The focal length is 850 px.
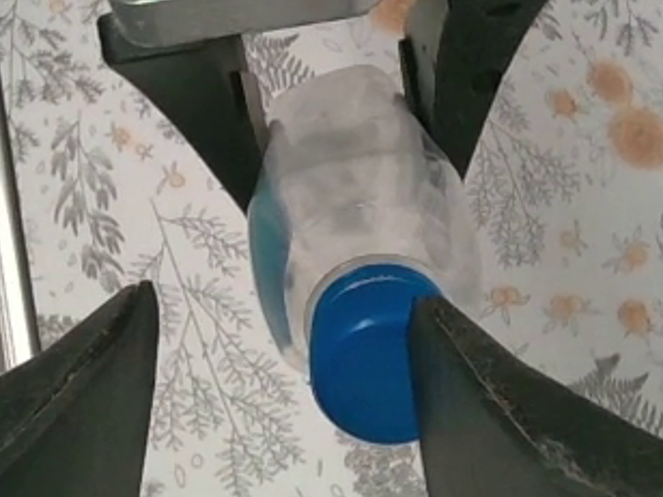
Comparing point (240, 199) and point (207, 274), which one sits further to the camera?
point (207, 274)

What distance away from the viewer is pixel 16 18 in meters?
0.50

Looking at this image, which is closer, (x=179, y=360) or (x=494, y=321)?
(x=179, y=360)

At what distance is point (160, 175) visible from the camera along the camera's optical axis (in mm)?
485

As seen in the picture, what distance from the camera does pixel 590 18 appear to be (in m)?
0.56

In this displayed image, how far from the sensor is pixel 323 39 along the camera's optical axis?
20.82 inches

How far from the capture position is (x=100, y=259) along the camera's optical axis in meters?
0.47

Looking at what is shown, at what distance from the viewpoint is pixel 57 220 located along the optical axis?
468 millimetres

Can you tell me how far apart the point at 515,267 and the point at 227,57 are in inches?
13.56

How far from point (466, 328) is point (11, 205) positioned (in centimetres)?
39.8

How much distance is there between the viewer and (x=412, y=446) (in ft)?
1.52

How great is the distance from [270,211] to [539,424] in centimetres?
12.7

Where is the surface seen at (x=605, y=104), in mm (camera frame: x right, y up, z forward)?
(175, 92, 543)

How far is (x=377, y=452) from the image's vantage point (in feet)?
1.50

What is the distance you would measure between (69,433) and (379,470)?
1.254 feet

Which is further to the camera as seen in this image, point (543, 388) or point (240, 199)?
point (240, 199)

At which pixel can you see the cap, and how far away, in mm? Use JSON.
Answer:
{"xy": [371, 351], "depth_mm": 168}

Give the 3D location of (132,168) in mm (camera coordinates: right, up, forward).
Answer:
(-115, 46, 483)
